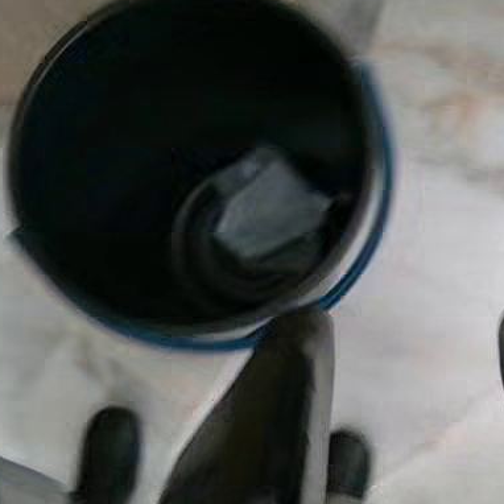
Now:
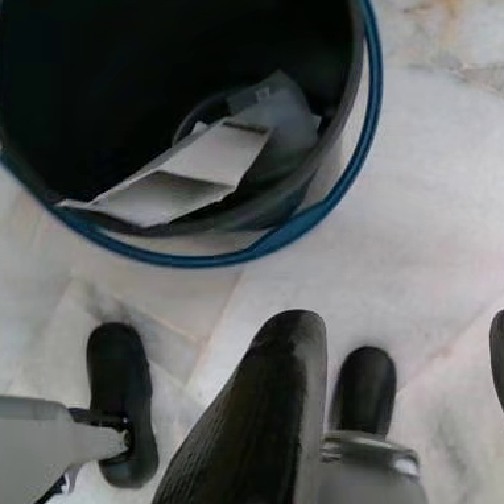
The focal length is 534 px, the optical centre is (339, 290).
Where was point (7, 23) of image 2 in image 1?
[38, 110]
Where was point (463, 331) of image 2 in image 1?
[450, 426]
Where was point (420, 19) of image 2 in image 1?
[434, 116]
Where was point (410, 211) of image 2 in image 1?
[409, 301]
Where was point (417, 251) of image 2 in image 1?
[412, 341]
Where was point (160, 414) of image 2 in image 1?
[137, 478]
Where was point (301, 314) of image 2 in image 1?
on the gripper
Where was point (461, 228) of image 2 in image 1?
[456, 323]
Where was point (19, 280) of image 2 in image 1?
[13, 326]
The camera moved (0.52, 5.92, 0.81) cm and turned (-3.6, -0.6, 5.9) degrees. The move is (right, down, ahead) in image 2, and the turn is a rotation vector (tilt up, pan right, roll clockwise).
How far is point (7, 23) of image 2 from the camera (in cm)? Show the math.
Match in image 1: (38, 110)
Lens distortion: small
Without the rotation = (38, 110) rotated by (3.6, 0.6, -5.9) degrees = (20, 106)
Shift in y = 106 − 23 = 83 px
Pixels from centre = 106 − 290 = -184 px
Depth = (focal length × move down − pixels from centre × move ahead) ÷ shift = (534 × 5.92 − (-184) × 0.81) ÷ 83 = (3161.28 − (-149.04)) ÷ 83 = 3310.32 ÷ 83 = 39.9 cm
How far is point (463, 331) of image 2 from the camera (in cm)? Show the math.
Match in image 1: (450, 426)
Lens distortion: small
Without the rotation = (450, 426) rotated by (3.6, 0.6, -5.9) degrees = (466, 379)
Shift in y = 379 − 331 = 48 px
Pixels from centre = 379 − 290 = 89 px
Depth = (focal length × move down − pixels from centre × move ahead) ÷ shift = (534 × 5.92 − 89 × 0.81) ÷ 48 = (3161.28 − 72.09) ÷ 48 = 3089.19 ÷ 48 = 64.4 cm
